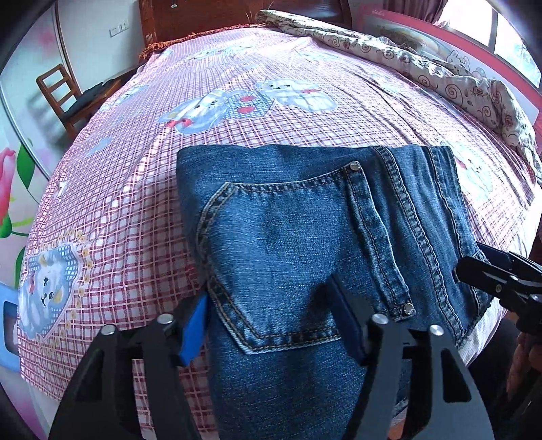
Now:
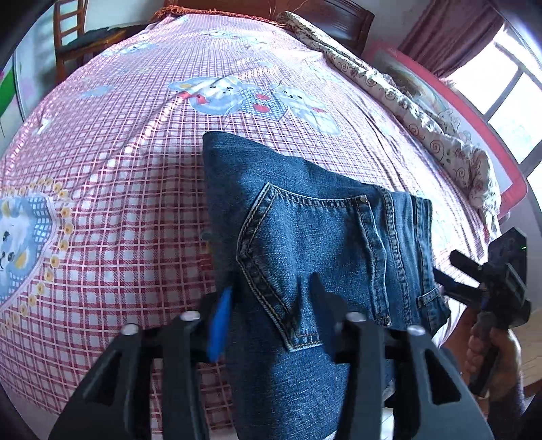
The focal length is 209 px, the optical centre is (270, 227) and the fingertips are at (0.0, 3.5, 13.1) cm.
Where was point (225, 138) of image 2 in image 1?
[191, 152]
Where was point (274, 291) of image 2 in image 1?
[224, 289]
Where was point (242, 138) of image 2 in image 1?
[209, 146]
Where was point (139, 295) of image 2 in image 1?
[142, 308]
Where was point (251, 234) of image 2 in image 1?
[203, 235]
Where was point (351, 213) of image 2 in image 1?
[340, 186]
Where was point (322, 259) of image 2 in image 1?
[309, 244]
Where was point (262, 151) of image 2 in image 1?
[222, 153]
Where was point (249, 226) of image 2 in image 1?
[201, 228]
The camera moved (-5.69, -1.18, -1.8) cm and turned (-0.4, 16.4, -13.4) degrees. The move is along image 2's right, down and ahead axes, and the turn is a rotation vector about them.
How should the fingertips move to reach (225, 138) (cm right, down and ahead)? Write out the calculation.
Same point in image 1: (191, 152)
Lens distortion: significant, but it mostly cancels in the depth
With the camera's turn undone = (191, 152) rotated by (0.4, -16.4, 13.4) degrees = (137, 112)
Shift in x = 137 - 225 = -88 px
Pixels from centre = 137 - 270 = -133 px
Depth = (focal length * move right - pixels from centre * move ahead) / shift = (209 * (-5.69) - (-133) * (-1.8)) / (-88) = (-1189.21 - 239.4) / (-88) = -1428.61 / (-88) = 16.2 cm
Right of the camera ~ -3.8 cm
Down from the camera ~ -7.5 cm
From the fingertips = (right, down, depth) - fingertips = (-3.8, -7.5, 16.2) - (0.0, 3.5, 13.1) = (-3.8, -11.0, 3.1) cm
Between the fingers? no
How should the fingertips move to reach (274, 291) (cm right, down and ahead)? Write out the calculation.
Same point in image 1: (224, 289)
Lens distortion: small
With the camera's turn undone = (224, 289) rotated by (0.4, -16.4, 13.4) degrees = (140, 274)
Shift in x = 140 - 274 = -134 px
Pixels from centre = 140 - 270 = -130 px
Depth = (focal length * move right - pixels from centre * move ahead) / shift = (209 * (-5.69) - (-130) * (-1.8)) / (-134) = (-1189.21 - 234) / (-134) = -1423.21 / (-134) = 10.6 cm
Right of the camera ~ 0.2 cm
Down from the camera ~ 3.4 cm
From the fingertips = (right, down, depth) - fingertips = (0.2, 3.4, 10.6) - (0.0, 3.5, 13.1) = (0.2, -0.1, -2.5) cm
Between the fingers? yes
